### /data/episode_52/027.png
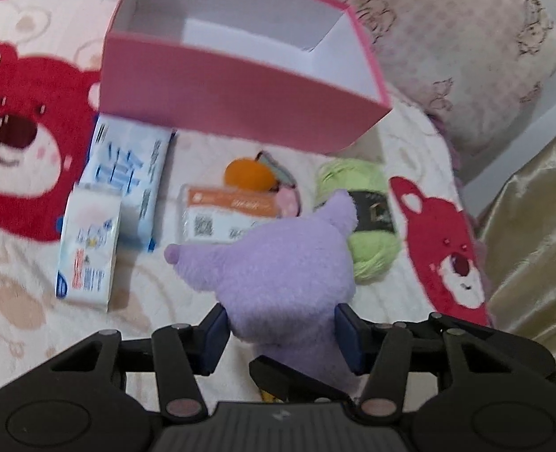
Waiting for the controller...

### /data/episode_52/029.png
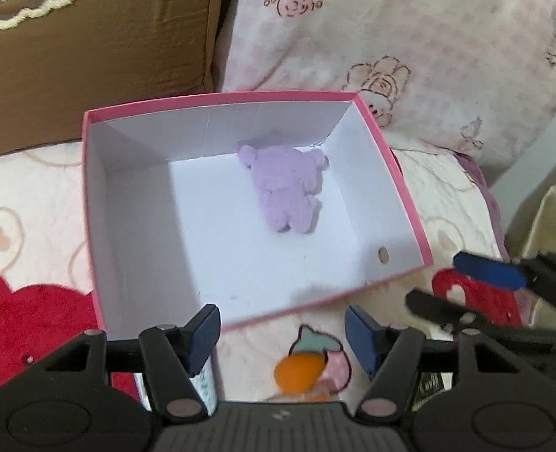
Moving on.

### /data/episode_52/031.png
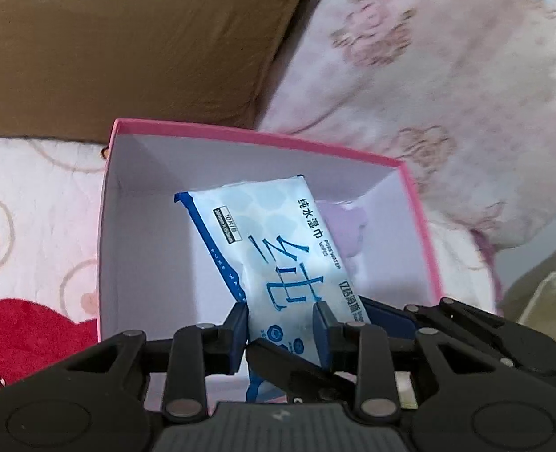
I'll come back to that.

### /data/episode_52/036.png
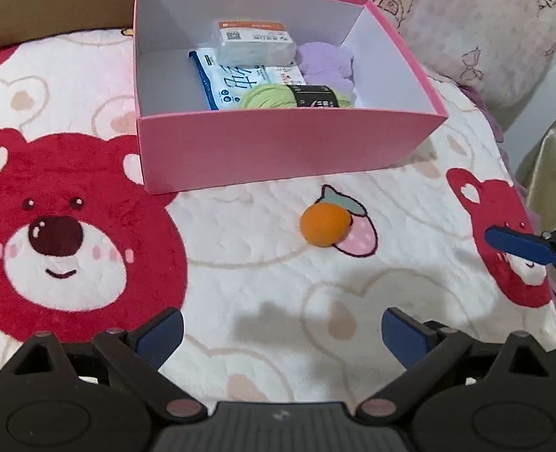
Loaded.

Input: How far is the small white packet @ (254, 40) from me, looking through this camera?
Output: The z-distance from the camera to the small white packet @ (254, 40) is 31.7 cm.
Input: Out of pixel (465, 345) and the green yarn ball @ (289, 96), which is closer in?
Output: Of pixel (465, 345) and the green yarn ball @ (289, 96), the camera is closer to pixel (465, 345).
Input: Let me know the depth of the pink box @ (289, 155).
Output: The scene depth at the pink box @ (289, 155) is 28.3 cm.
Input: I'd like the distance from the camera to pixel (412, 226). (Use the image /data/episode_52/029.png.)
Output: The distance between the camera and pixel (412, 226) comes out to 30.2 cm.
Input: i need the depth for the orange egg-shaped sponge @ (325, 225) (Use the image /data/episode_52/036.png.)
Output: The estimated depth of the orange egg-shaped sponge @ (325, 225) from the camera is 28.9 cm.
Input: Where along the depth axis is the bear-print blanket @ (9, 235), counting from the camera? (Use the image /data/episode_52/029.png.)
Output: The z-distance from the camera to the bear-print blanket @ (9, 235) is 27.2 cm.
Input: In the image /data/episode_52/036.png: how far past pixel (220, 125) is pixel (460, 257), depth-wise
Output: Depth-wise, pixel (460, 257) exceeds pixel (220, 125) by 13.6 cm.
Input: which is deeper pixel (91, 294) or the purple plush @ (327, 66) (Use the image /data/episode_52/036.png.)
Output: Of pixel (91, 294) and the purple plush @ (327, 66), the one farther from the camera is the purple plush @ (327, 66).
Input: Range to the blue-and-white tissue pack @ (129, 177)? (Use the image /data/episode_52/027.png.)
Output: In camera coordinates, the blue-and-white tissue pack @ (129, 177) has a depth of 25.9 cm.
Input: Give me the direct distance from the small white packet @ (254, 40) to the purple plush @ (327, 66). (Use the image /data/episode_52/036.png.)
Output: The small white packet @ (254, 40) and the purple plush @ (327, 66) are 9.7 cm apart.
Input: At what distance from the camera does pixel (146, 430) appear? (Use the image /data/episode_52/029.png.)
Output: The scene depth at pixel (146, 430) is 5.0 cm.
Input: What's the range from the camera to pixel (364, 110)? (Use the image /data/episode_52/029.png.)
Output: The depth of pixel (364, 110) is 33.3 cm.
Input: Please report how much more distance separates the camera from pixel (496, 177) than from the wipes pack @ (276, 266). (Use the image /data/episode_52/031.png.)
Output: Seen from the camera, pixel (496, 177) lies further off than the wipes pack @ (276, 266) by about 24.9 cm.
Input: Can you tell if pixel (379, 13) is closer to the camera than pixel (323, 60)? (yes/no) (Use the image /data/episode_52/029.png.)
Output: Yes.
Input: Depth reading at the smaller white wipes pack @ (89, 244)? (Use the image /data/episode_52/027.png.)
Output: The smaller white wipes pack @ (89, 244) appears at a camera distance of 20.6 cm.
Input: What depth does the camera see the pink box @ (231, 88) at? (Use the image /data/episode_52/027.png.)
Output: Along the camera's viewing axis, the pink box @ (231, 88) is 27.3 cm out.
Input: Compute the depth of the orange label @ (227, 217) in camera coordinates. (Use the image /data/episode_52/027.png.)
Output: The camera sees the orange label @ (227, 217) at a depth of 27.0 cm.
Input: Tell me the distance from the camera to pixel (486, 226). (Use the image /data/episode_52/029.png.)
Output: From where the picture was taken, pixel (486, 226) is about 46.2 cm away.
